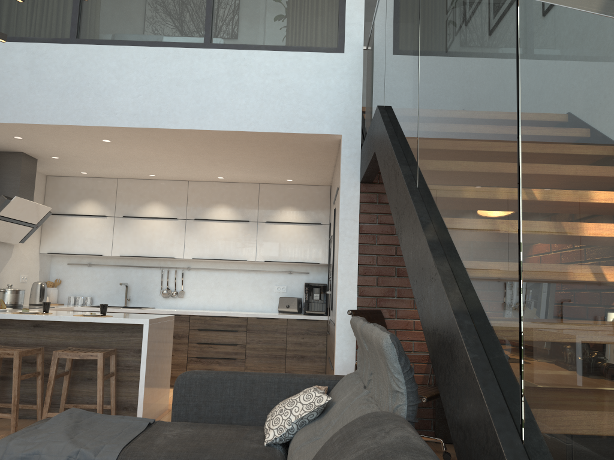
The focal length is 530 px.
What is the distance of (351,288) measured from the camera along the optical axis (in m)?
4.21

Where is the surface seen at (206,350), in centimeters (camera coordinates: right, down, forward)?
(-112, 134, 593)

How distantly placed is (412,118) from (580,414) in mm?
1691

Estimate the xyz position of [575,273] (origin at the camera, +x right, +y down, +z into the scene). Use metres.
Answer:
(0.43, 0.07, 0.85)

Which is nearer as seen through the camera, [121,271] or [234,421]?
[234,421]

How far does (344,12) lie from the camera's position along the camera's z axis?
450 cm

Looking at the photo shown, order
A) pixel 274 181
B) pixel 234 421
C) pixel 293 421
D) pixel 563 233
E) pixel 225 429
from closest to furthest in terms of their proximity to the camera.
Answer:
pixel 563 233, pixel 293 421, pixel 225 429, pixel 234 421, pixel 274 181

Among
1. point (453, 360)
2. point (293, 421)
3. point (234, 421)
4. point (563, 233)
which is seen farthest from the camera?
point (234, 421)

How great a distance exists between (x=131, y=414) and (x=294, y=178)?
3.02 meters

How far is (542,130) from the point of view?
100cm

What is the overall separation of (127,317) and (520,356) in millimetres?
3743

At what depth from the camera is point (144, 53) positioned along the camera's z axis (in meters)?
4.44

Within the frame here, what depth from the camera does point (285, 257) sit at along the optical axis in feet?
20.7

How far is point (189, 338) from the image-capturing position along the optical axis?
19.5 ft

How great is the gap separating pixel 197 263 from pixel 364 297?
3.04 meters

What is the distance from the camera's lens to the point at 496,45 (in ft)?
4.19

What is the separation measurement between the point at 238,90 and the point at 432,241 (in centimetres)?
306

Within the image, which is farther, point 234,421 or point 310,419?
point 234,421

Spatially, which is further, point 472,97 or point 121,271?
point 121,271

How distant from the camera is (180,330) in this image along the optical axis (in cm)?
596

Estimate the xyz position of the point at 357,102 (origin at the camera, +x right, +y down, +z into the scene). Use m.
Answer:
(0.42, -1.05, 4.39)

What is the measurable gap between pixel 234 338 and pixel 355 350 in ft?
7.14

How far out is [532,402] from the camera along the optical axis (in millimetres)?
1001
